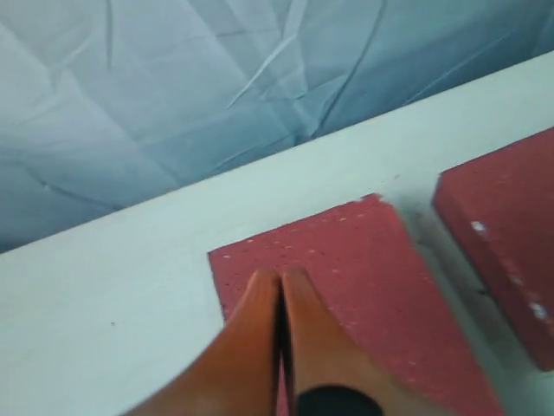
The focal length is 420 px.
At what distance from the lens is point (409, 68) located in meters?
0.378

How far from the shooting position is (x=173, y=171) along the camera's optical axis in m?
0.397

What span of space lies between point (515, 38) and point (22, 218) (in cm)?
47.1

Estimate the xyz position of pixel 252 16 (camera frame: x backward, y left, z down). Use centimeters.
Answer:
(-28.5, 1.5, -11.4)

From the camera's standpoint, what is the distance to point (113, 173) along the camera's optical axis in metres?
0.374

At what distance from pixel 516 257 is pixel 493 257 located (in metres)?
0.012

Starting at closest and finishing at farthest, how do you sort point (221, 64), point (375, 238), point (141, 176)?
1. point (375, 238)
2. point (221, 64)
3. point (141, 176)

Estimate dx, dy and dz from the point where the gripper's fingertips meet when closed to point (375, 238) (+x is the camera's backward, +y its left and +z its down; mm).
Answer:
(-118, -54, -4)

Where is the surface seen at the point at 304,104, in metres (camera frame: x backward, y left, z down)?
(-0.376, -0.025, -0.074)

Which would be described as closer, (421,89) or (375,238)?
(375,238)

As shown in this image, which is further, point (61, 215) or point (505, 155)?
point (61, 215)

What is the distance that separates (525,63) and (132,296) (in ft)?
1.147

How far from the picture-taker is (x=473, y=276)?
0.273 metres

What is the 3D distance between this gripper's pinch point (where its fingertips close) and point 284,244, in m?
0.126

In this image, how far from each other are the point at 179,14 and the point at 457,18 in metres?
0.222

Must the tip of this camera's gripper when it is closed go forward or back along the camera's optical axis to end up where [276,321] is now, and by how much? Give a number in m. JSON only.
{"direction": "back", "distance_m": 0.028}

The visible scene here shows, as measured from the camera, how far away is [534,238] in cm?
23.2

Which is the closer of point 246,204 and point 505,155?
point 505,155

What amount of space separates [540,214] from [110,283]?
282 mm

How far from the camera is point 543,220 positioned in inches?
9.22

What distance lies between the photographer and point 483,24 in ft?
1.185

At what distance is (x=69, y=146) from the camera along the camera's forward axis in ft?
1.089

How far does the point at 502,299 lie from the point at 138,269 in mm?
241

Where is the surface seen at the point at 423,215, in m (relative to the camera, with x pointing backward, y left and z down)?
(-0.297, -0.103, 0.018)

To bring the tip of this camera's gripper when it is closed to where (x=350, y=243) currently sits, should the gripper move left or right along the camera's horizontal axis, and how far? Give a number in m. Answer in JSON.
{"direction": "right", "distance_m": 0.040}

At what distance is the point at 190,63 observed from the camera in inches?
11.85

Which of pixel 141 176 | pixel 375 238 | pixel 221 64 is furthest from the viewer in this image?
pixel 141 176
